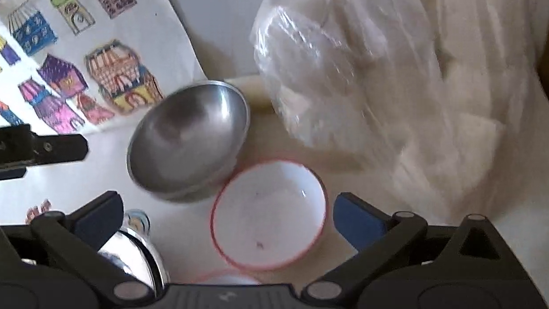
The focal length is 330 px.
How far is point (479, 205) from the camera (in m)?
0.148
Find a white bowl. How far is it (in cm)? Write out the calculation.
Location: (267, 218)
Edges: (213, 241), (325, 190)
Apparent span = √((325 − 213)² + (241 − 190)²) = 123 px
Actual span ≈ 9.1 cm
Distance from the camera = focal length × actual span ÷ apparent span = 330 × 9.1 ÷ 123 = 24.4 cm
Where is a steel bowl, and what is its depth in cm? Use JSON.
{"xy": [185, 146], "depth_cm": 32.0}
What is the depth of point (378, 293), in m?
0.052
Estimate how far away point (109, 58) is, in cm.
35.3
